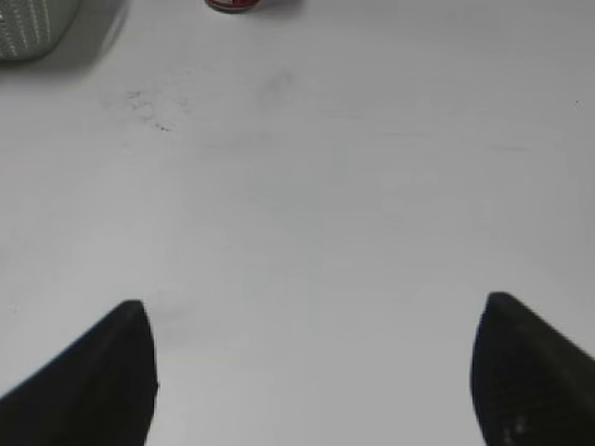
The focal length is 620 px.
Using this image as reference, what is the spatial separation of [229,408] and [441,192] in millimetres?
200

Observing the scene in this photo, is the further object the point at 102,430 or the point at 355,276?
the point at 355,276

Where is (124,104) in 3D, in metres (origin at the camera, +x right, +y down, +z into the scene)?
(-0.125, -0.086, 0.455)

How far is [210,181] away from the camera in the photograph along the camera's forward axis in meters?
0.414

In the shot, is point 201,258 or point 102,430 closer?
point 102,430

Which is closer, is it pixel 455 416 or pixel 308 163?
pixel 455 416

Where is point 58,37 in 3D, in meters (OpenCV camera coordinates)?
(-0.181, -0.141, 0.483)

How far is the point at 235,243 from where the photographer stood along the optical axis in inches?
15.10

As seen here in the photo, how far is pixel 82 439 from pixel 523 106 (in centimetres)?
45.2

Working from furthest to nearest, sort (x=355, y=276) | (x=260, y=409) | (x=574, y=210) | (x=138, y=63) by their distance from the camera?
(x=138, y=63), (x=574, y=210), (x=355, y=276), (x=260, y=409)

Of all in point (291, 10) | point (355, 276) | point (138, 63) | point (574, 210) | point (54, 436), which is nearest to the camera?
point (54, 436)

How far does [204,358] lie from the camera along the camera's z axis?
1.103 feet

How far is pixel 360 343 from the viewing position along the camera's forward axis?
0.345 metres

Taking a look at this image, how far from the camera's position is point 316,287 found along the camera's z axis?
36.6 cm

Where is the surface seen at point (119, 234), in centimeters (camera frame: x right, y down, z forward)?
(-10.8, 0.7, 38.4)

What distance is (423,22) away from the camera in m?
0.535

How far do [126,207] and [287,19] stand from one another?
9.09 inches

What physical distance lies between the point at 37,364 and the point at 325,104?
263 millimetres

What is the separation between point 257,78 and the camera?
1.572ft

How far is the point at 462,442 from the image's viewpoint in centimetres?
31.3

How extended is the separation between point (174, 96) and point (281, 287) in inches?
7.18

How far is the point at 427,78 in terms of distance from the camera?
1.604 feet

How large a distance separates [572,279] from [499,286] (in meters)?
0.047
